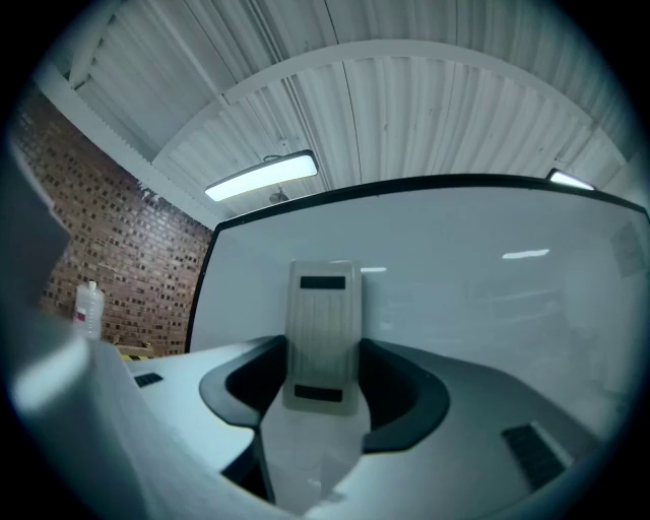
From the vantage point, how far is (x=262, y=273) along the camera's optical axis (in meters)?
0.210

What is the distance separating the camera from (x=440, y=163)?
3.854ft

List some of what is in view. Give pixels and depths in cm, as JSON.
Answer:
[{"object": "eraser", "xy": [322, 334], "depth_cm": 9.3}]

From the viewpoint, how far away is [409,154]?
3.906 ft

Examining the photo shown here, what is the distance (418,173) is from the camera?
4.459ft

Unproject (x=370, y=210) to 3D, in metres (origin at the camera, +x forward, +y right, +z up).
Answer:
(0.146, 0.049, 0.045)

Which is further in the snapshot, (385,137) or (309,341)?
(385,137)

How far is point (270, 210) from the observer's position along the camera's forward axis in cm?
19.4

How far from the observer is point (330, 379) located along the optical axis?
8.4 cm

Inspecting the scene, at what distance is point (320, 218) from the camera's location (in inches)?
6.48

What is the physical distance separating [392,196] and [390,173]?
1.674m

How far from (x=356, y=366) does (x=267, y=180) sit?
4.492 ft

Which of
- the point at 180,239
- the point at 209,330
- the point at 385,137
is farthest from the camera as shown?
the point at 180,239

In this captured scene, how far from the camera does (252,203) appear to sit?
2.167 m

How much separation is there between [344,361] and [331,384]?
0.019 metres

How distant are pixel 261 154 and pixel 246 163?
0.238 metres

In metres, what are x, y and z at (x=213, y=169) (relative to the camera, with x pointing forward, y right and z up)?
(1.527, -1.343, 1.084)

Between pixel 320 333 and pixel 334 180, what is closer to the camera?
pixel 320 333
